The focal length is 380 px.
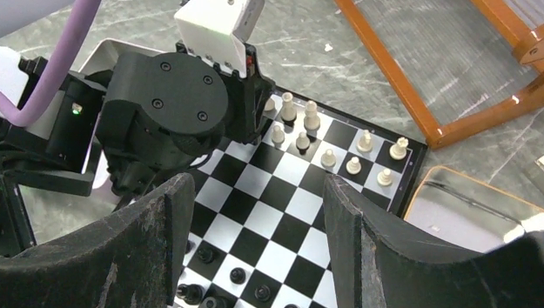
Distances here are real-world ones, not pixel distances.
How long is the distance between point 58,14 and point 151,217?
0.629 m

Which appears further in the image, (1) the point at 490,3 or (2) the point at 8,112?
(1) the point at 490,3

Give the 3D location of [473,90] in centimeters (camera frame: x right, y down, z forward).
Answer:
(25.2, -7.9, 46.5)

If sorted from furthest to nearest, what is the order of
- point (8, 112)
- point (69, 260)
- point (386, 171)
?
point (386, 171)
point (8, 112)
point (69, 260)

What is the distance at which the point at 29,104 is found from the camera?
0.193 metres

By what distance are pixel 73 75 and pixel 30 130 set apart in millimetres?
56

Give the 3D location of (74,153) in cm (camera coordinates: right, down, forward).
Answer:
(-13.4, 0.0, 25.5)

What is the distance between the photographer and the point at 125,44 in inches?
19.38

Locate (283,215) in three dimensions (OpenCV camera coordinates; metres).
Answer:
(0.012, 0.064, 0.403)

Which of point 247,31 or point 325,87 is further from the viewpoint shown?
point 325,87

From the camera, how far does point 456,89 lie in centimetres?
46.8

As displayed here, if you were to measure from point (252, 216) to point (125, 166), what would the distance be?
169 millimetres

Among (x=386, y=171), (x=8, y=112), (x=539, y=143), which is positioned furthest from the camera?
(x=539, y=143)

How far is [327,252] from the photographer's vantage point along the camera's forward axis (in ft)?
1.256

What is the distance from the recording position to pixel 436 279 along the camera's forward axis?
49 millimetres

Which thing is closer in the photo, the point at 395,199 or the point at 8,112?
the point at 8,112

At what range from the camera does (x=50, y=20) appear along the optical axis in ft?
1.927

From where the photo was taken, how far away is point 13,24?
599 millimetres

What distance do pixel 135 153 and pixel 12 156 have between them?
0.076m

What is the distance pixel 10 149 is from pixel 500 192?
40.3cm

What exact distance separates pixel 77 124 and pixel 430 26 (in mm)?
464

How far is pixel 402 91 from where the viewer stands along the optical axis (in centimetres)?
44.6

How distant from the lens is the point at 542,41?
0.956ft
